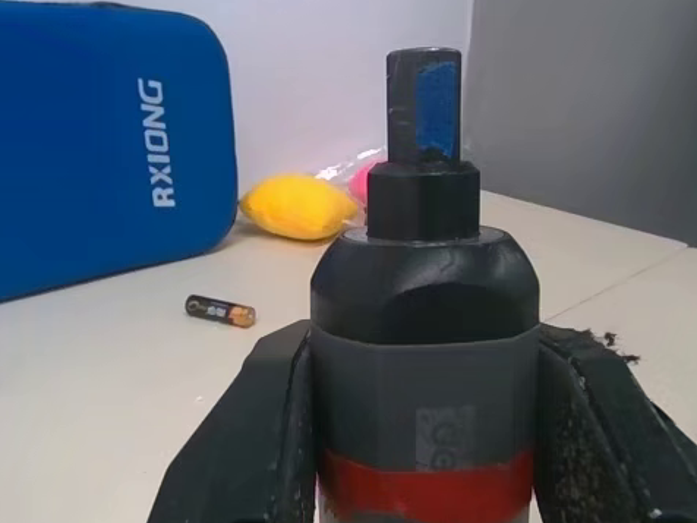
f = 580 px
Q1. Which one is closer to the lens, the spot at (261, 235) or the spot at (349, 267), in this image?
A1. The spot at (349, 267)

Q2. How far off is the spot at (640, 358) from the spot at (472, 309)?
A2. Around 13 inches

Q3. From the camera, how far is the spot at (213, 245)?
A3. Around 19 inches

